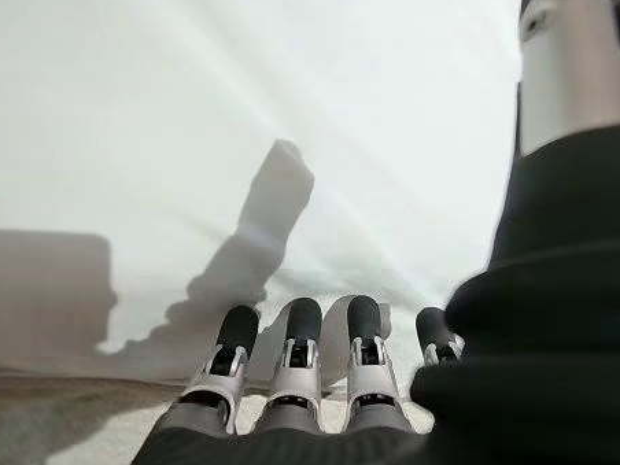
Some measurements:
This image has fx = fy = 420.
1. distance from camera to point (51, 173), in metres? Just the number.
0.147
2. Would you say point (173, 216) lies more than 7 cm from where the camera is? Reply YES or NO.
YES.
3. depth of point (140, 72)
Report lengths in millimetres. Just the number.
157
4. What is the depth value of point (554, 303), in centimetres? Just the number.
5.4
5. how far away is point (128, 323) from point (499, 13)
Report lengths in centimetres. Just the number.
32.5
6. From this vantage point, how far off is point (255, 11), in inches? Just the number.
7.4
